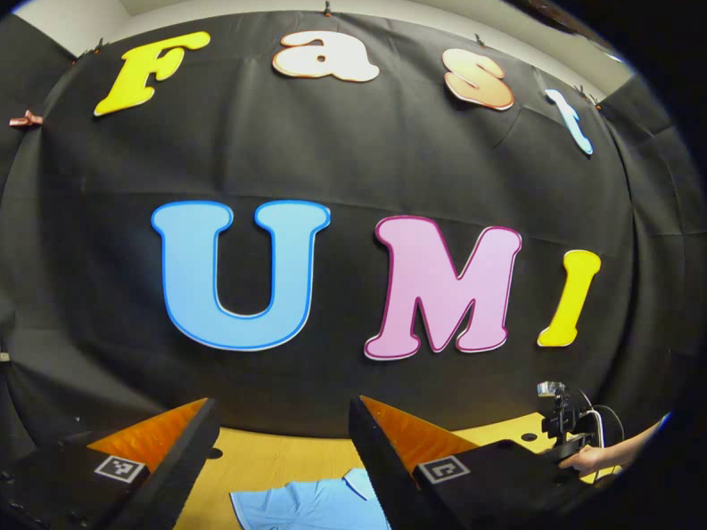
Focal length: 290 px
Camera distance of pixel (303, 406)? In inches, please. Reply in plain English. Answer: In camera coordinates, pixel (303, 406) has a depth of 21.4 in.
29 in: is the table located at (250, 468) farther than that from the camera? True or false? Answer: False.
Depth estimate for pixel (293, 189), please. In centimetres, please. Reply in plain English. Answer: The distance from the camera to pixel (293, 189) is 46.6 cm.
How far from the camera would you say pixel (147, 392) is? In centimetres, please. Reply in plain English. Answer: The estimated depth of pixel (147, 392) from the camera is 48.4 cm.
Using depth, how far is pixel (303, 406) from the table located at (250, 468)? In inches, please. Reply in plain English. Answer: The distance of pixel (303, 406) from the table located at (250, 468) is about 8.2 in.
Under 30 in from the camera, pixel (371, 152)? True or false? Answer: True.
